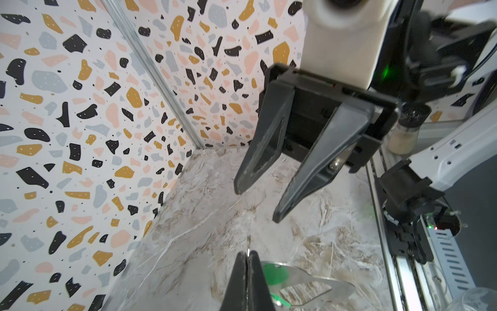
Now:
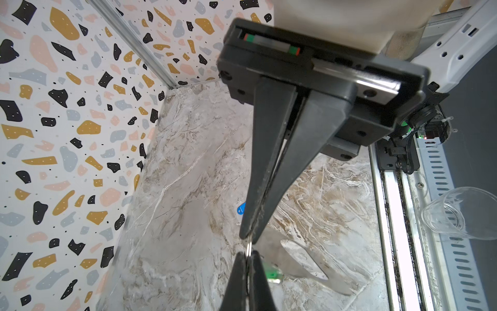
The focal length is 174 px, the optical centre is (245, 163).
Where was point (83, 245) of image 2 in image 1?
[79, 286]
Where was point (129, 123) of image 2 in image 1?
[157, 172]
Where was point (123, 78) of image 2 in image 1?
[163, 136]
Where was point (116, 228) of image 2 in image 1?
[114, 274]
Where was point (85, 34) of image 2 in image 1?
[146, 105]
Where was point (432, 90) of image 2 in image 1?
[426, 183]
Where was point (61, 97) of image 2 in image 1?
[113, 146]
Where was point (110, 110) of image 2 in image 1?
[146, 160]
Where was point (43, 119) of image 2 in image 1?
[94, 161]
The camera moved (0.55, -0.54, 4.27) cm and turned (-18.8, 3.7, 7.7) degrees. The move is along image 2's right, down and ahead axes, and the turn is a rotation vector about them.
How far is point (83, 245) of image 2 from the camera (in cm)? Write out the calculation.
Match in image 1: (79, 286)
Lens distortion: small, but non-square pixels can throw off triangulation
Depth by eye ≈ 50.2 cm
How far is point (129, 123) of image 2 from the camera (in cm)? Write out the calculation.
Match in image 1: (157, 172)
Lens distortion: small
Corrected for the turn = (157, 172) rotated by (18.8, -3.7, -7.7) degrees = (138, 127)
Parallax in x = 138 - 129 = 9 px, too small to triangulate
Depth by eye ≈ 63.1 cm
